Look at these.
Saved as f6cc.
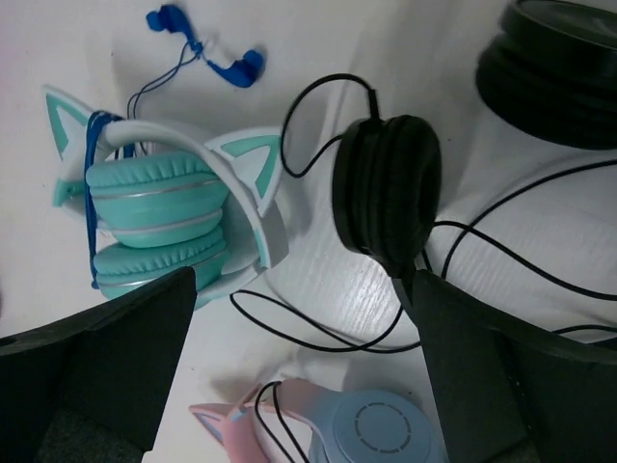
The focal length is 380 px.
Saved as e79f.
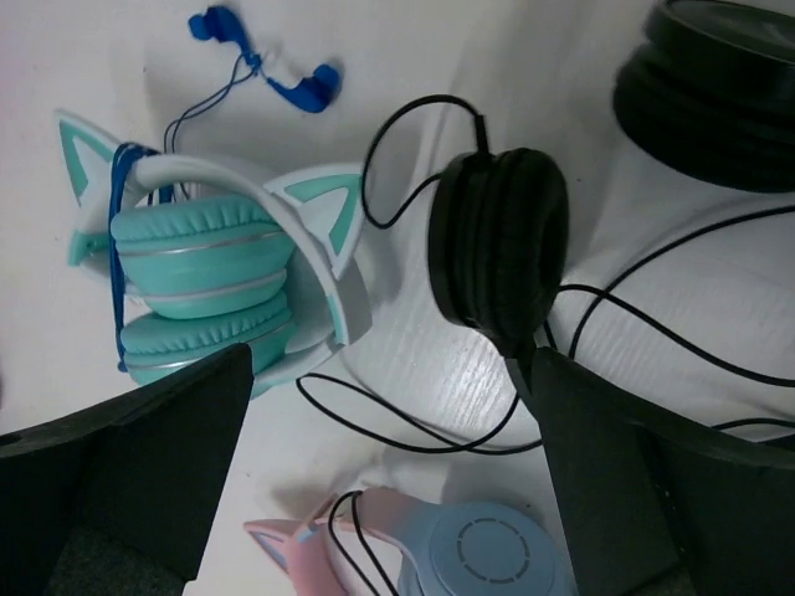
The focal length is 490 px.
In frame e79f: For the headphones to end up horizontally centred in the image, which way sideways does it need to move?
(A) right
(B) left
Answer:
(A) right
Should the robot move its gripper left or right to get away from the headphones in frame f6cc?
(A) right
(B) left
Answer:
(A) right
